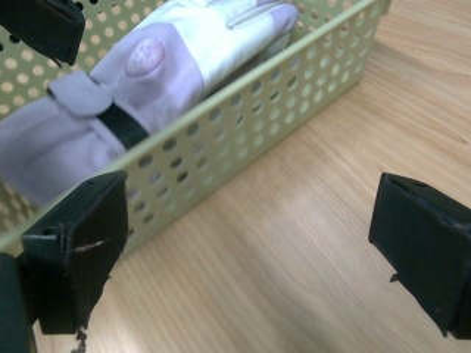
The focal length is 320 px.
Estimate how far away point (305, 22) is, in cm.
28.3
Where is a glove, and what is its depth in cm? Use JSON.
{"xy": [52, 143], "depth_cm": 18.4}
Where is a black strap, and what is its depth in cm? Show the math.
Location: (127, 130)
Edges: (113, 134), (130, 118)
Apparent size = sqrt((130 - 113)**2 + (134 - 118)**2) = 23 px
True size ~ 1.4 cm
Depth = focal length * true size / apparent size = 320 * 1.4 / 23 = 19.5 cm
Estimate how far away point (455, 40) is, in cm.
27.9
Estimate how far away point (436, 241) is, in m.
0.07
